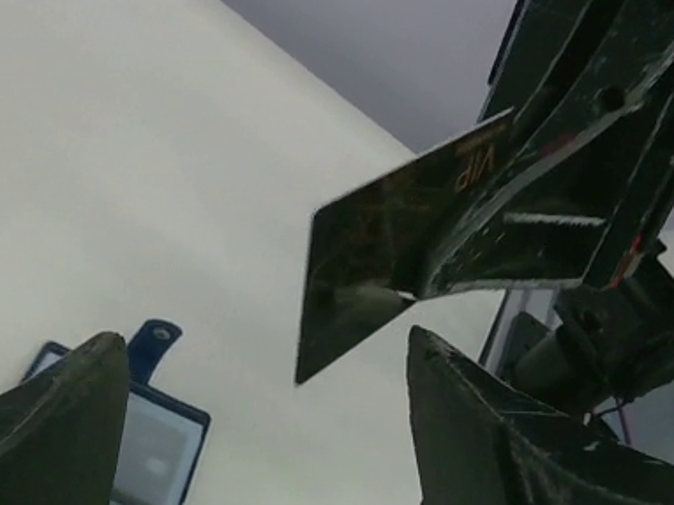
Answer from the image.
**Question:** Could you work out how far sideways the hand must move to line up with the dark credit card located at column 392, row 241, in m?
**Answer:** Just about 0.033 metres right.

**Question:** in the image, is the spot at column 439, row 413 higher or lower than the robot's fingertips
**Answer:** The spot at column 439, row 413 is lower in the image.

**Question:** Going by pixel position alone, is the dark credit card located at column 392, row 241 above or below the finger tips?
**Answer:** The dark credit card located at column 392, row 241 appears above the finger tips in the image.

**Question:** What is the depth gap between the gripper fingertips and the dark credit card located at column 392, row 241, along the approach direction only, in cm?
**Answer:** Around 3.6 centimetres forward.

